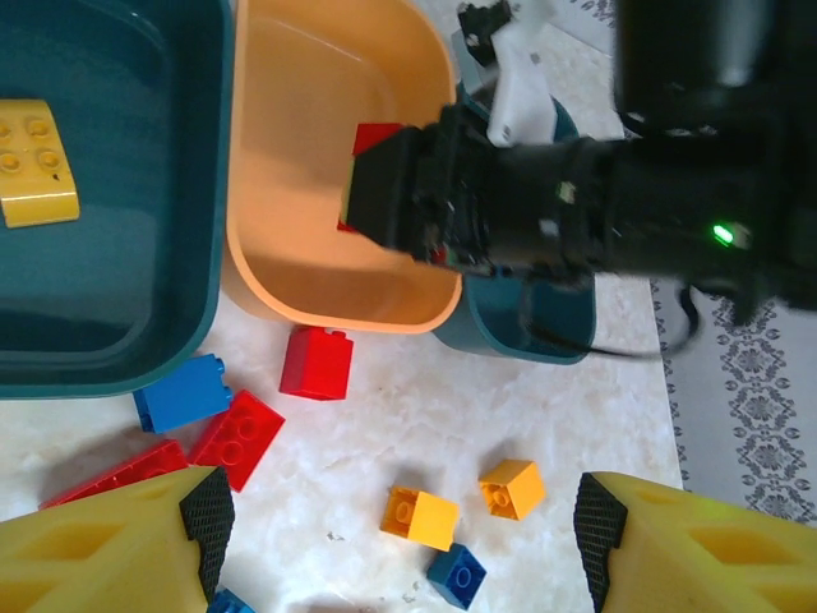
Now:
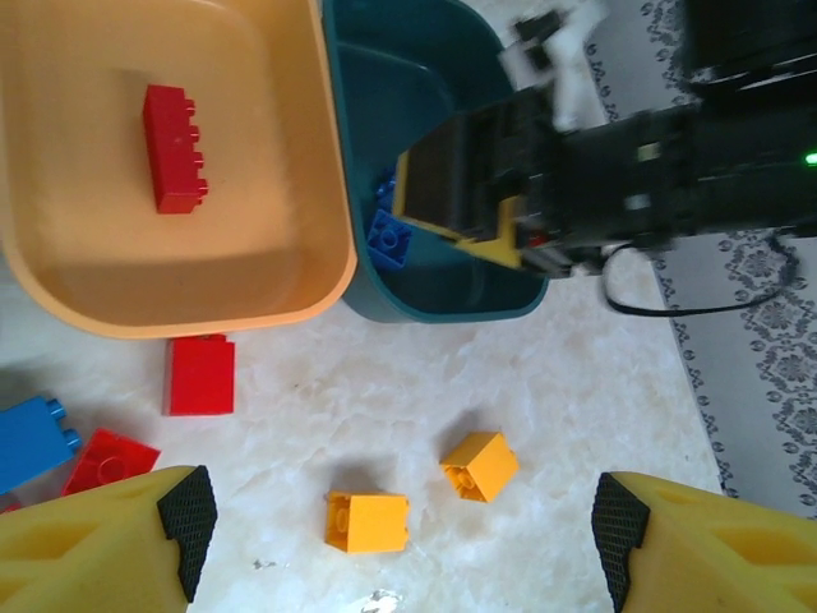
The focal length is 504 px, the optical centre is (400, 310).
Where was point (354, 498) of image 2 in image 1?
[421, 493]
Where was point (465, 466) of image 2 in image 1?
[505, 485]
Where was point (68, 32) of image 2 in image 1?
[261, 64]
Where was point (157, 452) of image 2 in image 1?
[283, 420]
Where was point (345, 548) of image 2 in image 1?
[405, 535]
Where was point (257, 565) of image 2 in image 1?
[330, 536]
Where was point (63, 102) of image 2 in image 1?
[248, 118]
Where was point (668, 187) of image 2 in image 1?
moved
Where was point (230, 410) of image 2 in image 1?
[340, 397]
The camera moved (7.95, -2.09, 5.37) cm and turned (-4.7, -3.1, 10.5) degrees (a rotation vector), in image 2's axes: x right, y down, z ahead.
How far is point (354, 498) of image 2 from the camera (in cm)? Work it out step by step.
Same point in image 1: (421, 493)
Lens distortion: small
With the camera's turn undone = (421, 493) rotated by (4.7, 3.1, -10.5) degrees = (476, 439)
Parallax in x = 476 − 354 = 122 px
Pixels from centre = 476 − 400 = 76 px
Depth = (focal length × move right − pixels from centre × move ahead) / parallax = (504 × 7.95 − 76 × 5.37) / 122 = (4006.8 − 408.12) / 122 = 3598.68 / 122 = 29.5 cm
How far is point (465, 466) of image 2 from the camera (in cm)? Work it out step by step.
Same point in image 1: (505, 485)
Lens distortion: small
With the camera's turn undone = (505, 485) rotated by (4.7, 3.1, -10.5) degrees = (557, 418)
Parallax in x = 557 − 465 = 92 px
Pixels from centre = 557 − 400 = 157 px
Depth = (focal length × move right − pixels from centre × move ahead) / parallax = (504 × 7.95 − 157 × 5.37) / 92 = (4006.8 − 843.09) / 92 = 3163.71 / 92 = 34.4 cm
